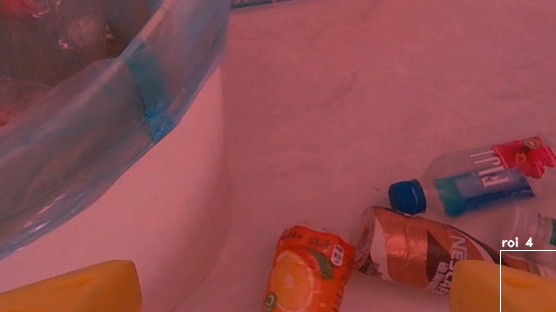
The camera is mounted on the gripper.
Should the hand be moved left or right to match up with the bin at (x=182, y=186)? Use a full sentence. Compared with the jaws, the bin at (x=182, y=186) is off to the left.
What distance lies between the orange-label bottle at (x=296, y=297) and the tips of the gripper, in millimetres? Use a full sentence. From the end effector fingertips to the orange-label bottle at (x=296, y=297) it is 238 mm.
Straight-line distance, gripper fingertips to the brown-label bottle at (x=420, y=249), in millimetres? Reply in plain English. Distance from the fingertips to the brown-label bottle at (x=420, y=249): 262 mm.
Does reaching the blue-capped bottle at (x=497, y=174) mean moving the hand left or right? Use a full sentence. To bring the tool in line with the blue-capped bottle at (x=497, y=174), nudge it right.
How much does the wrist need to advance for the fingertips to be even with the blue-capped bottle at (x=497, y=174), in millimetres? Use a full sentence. The forward offset of the blue-capped bottle at (x=497, y=174) from the gripper's fingertips along the approach axis is 243 mm.
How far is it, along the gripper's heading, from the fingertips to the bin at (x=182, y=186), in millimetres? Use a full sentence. The fingertips would draw even with the bin at (x=182, y=186) after a forward move of 118 mm.
